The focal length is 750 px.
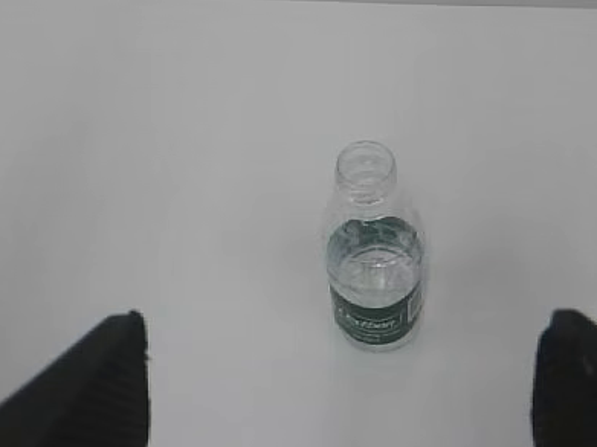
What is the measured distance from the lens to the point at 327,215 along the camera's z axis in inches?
16.32

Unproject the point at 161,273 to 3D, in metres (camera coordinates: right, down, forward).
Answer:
(-0.098, 0.036, 0.544)

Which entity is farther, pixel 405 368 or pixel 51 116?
pixel 51 116

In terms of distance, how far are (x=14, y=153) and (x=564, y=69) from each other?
0.45 metres

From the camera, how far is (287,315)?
51.5cm

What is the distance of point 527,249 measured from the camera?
51.8cm

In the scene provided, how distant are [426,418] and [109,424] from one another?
0.39 meters

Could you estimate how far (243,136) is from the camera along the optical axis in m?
0.60

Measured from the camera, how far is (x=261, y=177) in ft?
1.89

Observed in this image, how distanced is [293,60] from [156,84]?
11.8 centimetres

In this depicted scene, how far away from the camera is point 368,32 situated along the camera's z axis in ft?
2.11

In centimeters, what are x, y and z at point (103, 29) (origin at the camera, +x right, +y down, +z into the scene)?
(-17.5, -17.5, 68.0)

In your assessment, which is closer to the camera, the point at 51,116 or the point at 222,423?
the point at 222,423

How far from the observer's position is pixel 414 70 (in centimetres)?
61.5

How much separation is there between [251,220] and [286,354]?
0.357 feet

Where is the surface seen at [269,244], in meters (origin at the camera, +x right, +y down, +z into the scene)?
(-0.021, 0.015, 0.545)

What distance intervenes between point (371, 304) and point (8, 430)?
0.35 metres

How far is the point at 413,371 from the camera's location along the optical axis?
19.06 inches

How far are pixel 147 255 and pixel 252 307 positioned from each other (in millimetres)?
91

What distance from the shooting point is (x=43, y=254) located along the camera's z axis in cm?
56.4
